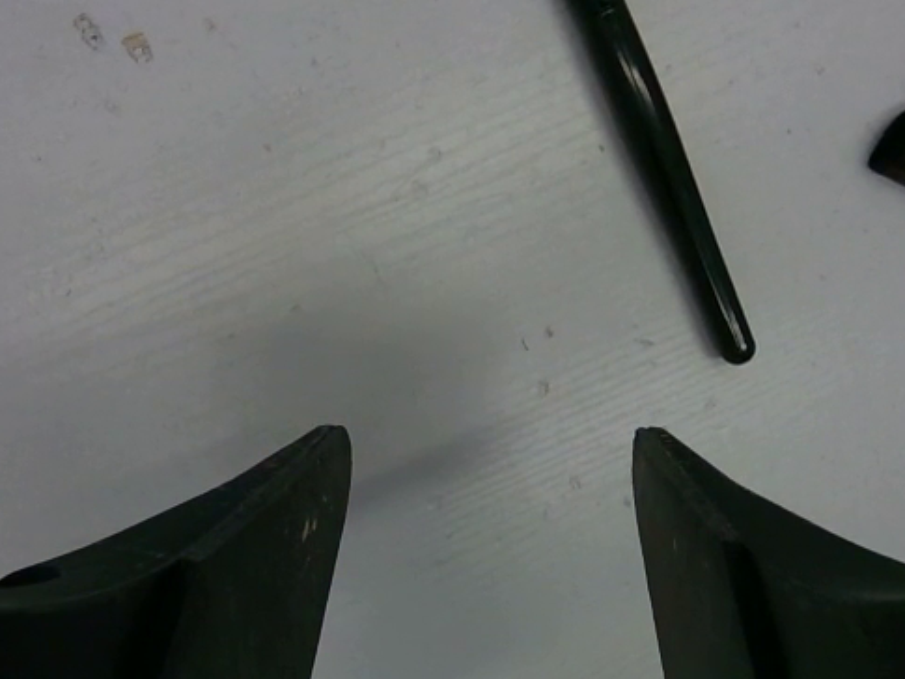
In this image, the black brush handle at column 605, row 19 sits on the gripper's right.
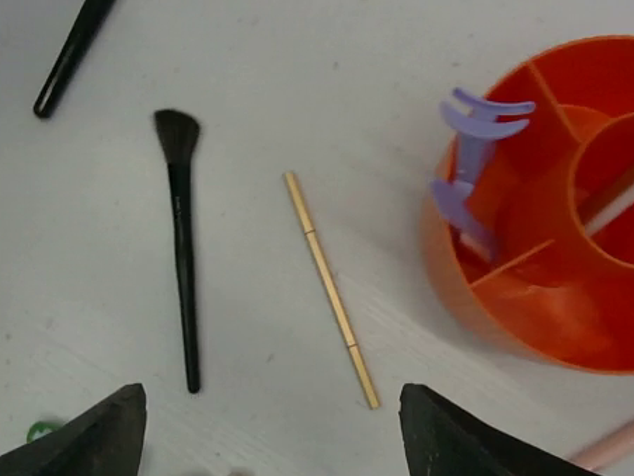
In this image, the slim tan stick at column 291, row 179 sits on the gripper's right.
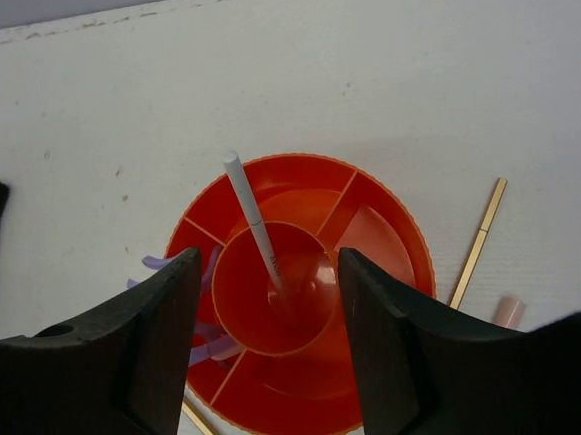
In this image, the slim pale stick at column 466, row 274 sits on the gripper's right.
